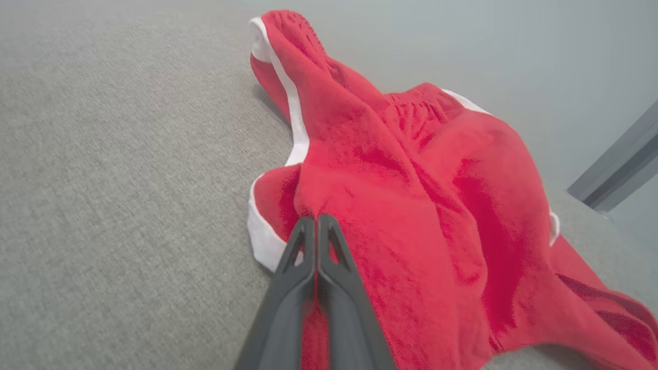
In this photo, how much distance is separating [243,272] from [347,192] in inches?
2.27

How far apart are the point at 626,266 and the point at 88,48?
17.60 inches

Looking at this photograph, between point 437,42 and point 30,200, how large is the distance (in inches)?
22.96

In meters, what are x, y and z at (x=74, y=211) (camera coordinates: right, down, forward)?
(-0.120, 0.013, 0.136)

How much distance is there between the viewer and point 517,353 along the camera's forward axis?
0.463 ft

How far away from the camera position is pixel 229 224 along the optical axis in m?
0.150

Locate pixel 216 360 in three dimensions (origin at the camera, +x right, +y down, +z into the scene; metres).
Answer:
(-0.041, 0.064, 0.111)

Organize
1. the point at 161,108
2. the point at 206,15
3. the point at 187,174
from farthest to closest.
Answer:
the point at 206,15, the point at 161,108, the point at 187,174

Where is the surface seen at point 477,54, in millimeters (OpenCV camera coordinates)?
(245, -215, 509)

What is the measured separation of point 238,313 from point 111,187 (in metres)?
0.093

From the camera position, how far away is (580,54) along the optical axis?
430 millimetres

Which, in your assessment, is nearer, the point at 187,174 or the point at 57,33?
the point at 187,174

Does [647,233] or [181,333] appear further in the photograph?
[647,233]

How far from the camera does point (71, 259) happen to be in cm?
12.2

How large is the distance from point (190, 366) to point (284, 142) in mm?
136

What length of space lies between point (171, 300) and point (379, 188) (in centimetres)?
9.8

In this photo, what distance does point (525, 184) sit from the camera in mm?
168

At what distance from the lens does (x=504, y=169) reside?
0.591 ft

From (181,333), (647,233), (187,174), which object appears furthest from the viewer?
(647,233)

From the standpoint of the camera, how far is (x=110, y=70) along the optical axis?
0.221 metres

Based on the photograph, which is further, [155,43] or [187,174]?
[155,43]

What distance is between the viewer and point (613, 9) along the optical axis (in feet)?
1.272

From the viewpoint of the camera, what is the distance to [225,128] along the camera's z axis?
0.202 m
